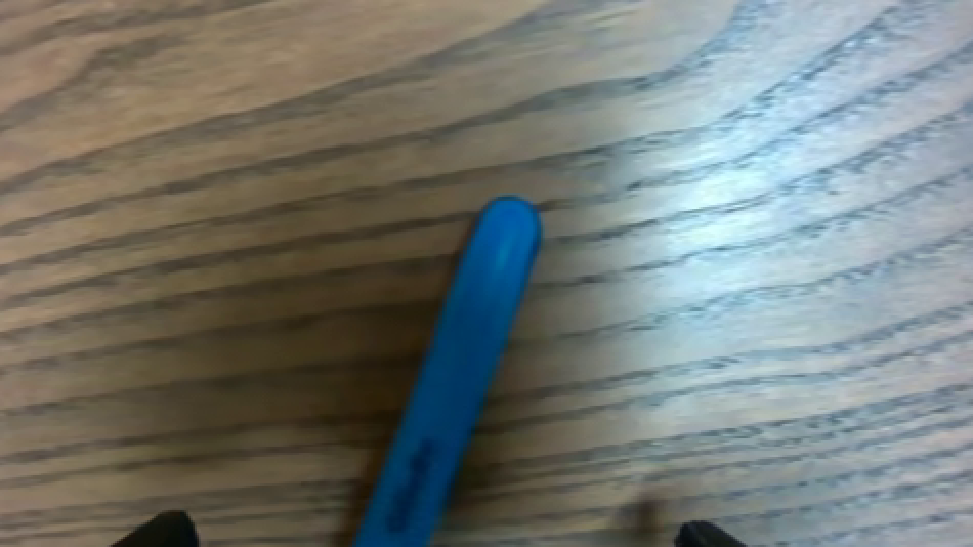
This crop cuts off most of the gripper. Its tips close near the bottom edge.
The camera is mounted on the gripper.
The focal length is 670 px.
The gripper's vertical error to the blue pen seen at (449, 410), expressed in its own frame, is 1.5 cm up.
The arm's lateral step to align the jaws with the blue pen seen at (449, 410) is 0.2 cm to the right.
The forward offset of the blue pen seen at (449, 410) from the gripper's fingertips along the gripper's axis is 1.2 cm.
